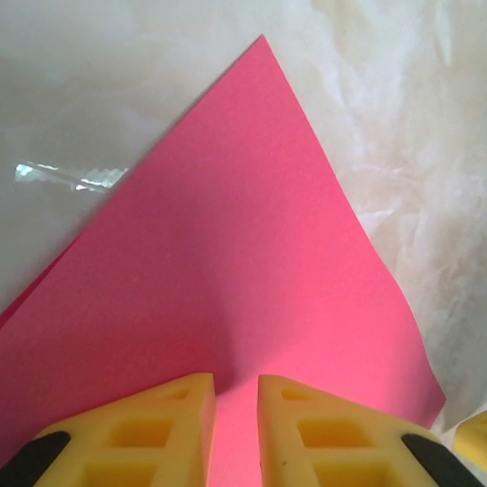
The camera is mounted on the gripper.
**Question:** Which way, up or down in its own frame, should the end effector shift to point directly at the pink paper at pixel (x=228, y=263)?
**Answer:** up

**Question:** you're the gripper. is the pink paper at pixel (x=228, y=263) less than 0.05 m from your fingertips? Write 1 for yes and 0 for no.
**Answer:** 1

